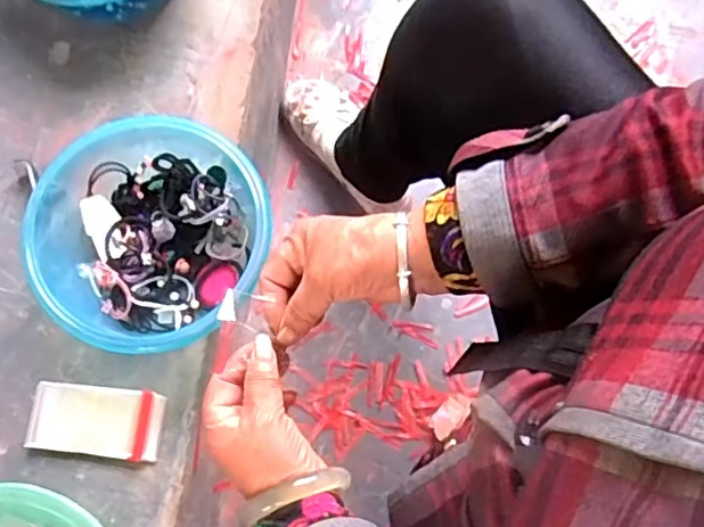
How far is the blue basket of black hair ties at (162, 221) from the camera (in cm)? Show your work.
Opposite edges: (20, 235), (273, 235)
Real size ≈ 24.7 cm
Size in the image = 273 - 20 = 253 px
Focal length ≈ 650 px
Distance from the camera = focal length * real size / size in the image = 650 * 24.7 / 253 = 63.5 cm
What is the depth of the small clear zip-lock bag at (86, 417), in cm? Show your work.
Opposite edges: (30, 413), (161, 429)
Real size ≈ 12.8 cm
Size in the image = sqrt((161 - 30)^2 + (429 - 413)^2) = 132 px
Distance from the camera = focal length * real size / size in the image = 650 * 12.8 / 132 = 63.0 cm
